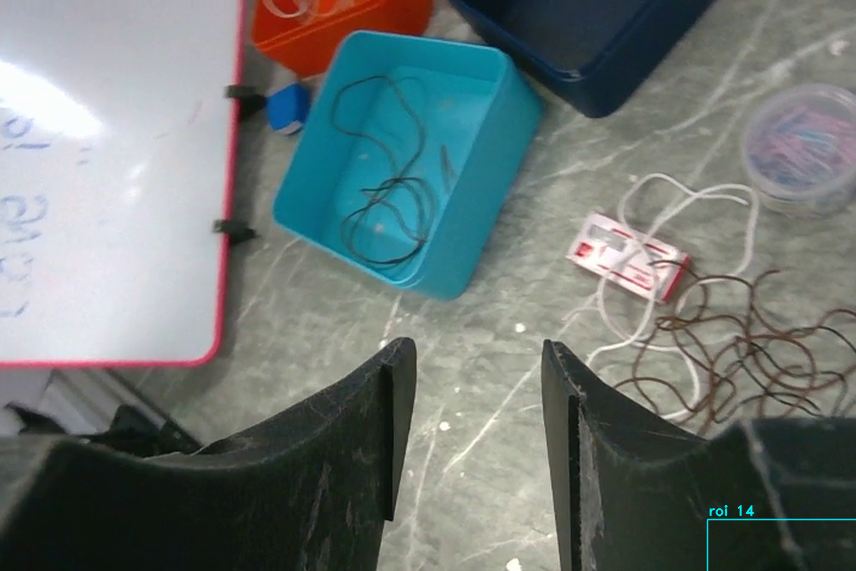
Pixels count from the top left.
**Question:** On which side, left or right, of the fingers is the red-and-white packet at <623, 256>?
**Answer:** Right.

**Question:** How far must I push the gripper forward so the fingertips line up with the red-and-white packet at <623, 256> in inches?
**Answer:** 5.9 inches.

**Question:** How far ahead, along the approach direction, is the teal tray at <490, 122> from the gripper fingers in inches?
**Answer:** 9.4 inches.

